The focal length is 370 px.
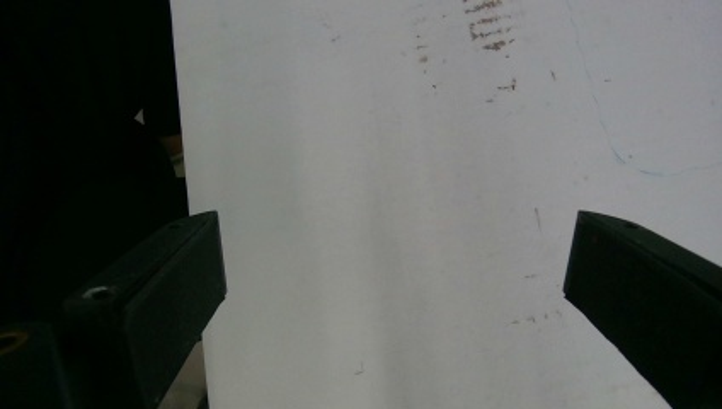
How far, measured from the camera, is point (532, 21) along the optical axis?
0.905 ft

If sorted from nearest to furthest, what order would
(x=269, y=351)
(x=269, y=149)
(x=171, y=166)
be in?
(x=269, y=351) < (x=269, y=149) < (x=171, y=166)

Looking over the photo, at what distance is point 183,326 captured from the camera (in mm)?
75

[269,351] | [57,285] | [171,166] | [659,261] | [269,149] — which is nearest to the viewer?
[659,261]

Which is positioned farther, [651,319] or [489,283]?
[489,283]

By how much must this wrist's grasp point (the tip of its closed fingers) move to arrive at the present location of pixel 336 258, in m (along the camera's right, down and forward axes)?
(-0.025, 0.030, 0.139)

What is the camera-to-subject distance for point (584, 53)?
27.0 cm

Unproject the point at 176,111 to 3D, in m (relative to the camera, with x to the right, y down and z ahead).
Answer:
(-0.303, -0.152, 0.607)

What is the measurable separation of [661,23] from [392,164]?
22.8 cm

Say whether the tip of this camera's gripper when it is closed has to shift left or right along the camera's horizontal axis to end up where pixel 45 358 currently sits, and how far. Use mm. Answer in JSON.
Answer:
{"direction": "left", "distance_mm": 52}

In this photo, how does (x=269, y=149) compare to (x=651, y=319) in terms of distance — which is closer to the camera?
(x=651, y=319)

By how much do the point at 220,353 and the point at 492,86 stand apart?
0.265 meters

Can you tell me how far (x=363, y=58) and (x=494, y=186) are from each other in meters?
0.133

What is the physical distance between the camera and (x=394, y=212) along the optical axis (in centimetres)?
25.5

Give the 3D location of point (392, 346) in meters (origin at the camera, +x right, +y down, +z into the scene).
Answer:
(0.021, 0.093, 0.241)

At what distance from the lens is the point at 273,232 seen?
25.5 centimetres

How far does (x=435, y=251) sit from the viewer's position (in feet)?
0.821

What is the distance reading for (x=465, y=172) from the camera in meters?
0.258

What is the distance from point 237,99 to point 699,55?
1.109ft

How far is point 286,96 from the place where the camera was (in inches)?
10.68

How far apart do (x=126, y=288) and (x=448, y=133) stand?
235mm

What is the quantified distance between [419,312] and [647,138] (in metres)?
0.202

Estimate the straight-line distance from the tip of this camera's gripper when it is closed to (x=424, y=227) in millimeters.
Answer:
145

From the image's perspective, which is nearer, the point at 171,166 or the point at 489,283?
the point at 489,283

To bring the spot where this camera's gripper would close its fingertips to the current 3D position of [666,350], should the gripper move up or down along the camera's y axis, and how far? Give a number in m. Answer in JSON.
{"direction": "down", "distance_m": 0.021}

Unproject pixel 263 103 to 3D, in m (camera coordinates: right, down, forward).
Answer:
(-0.071, -0.074, 0.271)

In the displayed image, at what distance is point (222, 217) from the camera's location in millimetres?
258
